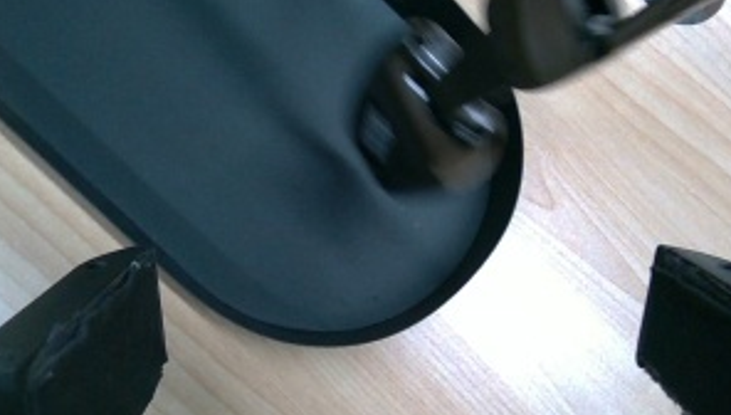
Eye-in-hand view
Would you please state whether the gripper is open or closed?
The gripper is open.
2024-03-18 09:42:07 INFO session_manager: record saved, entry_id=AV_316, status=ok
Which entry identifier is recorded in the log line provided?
The recorded entry identifier is AV_316.
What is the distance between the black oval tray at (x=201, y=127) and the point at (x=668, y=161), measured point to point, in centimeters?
A string stretched from the black oval tray at (x=201, y=127) to the point at (x=668, y=161) would measure 22 cm.
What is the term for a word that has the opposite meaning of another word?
A word with the opposite meaning of another is called an antonym.
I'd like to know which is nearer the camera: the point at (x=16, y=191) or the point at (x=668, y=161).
When the point at (x=16, y=191) and the point at (x=668, y=161) are compared by distance to the camera, the closer is the point at (x=16, y=191).
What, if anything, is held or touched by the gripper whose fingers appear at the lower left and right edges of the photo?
The gripper does not appear to be holding or touching anything.
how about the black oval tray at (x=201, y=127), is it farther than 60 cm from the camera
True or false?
False
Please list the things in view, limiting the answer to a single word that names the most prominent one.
Tray
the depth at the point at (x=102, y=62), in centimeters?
From the viewpoint of this photo, the point at (x=102, y=62) is 23 cm away.
